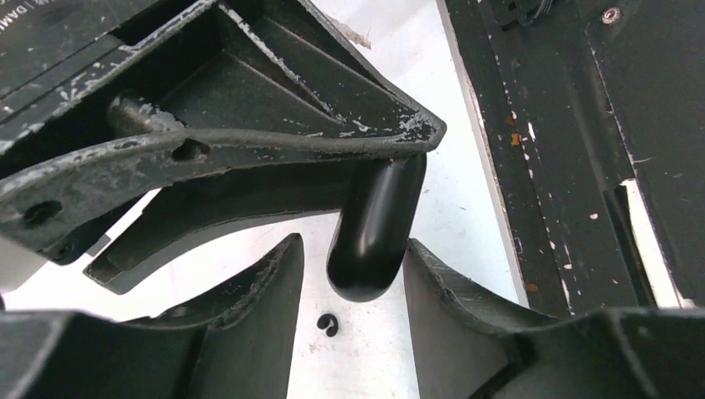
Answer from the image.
**What's the camera depth reading for the point at <419, 223>? [centimetres] Answer in JSON.**
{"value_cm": 33.4}

**Between the point at <357, 91> and the point at <631, 112>, which is further from where the shot was taken? Answer in JSON.**
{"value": "point at <631, 112>"}

**Need the closer of the point at <278, 284> and the point at <407, 273> to the camera. Answer in JSON.**
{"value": "point at <278, 284>"}

**Camera distance of the point at <346, 46>? [centimetres] Answer in JSON.**
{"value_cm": 12.0}

**What's the z-distance of the point at <641, 256> from the camera? [centimetres] Answer in JSON.**
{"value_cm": 22.0}

